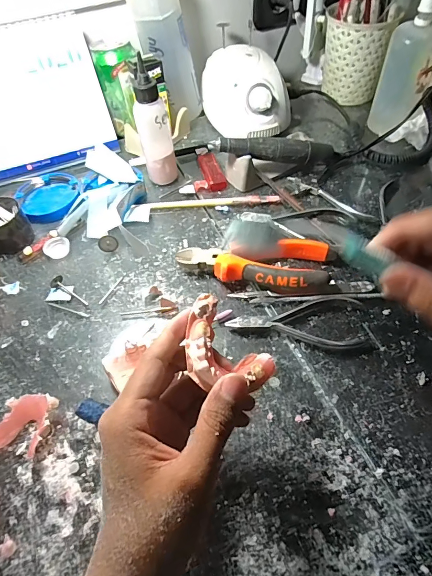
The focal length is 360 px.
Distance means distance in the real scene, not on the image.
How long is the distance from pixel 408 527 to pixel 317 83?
23.96 inches

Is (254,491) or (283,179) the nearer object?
(254,491)

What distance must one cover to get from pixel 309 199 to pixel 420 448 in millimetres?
283

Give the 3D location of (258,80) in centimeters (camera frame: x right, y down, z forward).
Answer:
(5.5, -27.1, 47.3)

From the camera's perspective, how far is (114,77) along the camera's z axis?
1.533 ft

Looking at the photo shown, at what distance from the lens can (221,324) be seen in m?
0.333

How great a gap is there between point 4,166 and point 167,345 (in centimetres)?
39.5

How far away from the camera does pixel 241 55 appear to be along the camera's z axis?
19.46 inches

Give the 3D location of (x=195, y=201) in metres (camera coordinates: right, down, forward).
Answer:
(-0.025, -0.106, 0.443)

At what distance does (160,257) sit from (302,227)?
16.4cm

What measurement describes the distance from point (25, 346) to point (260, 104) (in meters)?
0.399

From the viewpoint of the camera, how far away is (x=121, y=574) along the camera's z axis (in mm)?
169

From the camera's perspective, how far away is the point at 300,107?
2.058 ft

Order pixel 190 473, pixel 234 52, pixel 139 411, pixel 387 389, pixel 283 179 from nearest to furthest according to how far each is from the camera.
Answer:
pixel 190 473, pixel 139 411, pixel 387 389, pixel 283 179, pixel 234 52

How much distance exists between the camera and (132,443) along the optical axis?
18.7cm

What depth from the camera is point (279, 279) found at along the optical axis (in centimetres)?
33.8

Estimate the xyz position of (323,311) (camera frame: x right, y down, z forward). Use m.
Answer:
(0.101, 0.022, 0.339)

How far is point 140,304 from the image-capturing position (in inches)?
14.02

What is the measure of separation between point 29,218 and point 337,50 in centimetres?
46.7

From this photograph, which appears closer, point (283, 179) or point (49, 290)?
point (49, 290)

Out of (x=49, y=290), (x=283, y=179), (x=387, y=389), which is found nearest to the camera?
(x=387, y=389)

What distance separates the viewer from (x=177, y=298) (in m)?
0.356

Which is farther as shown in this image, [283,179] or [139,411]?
[283,179]
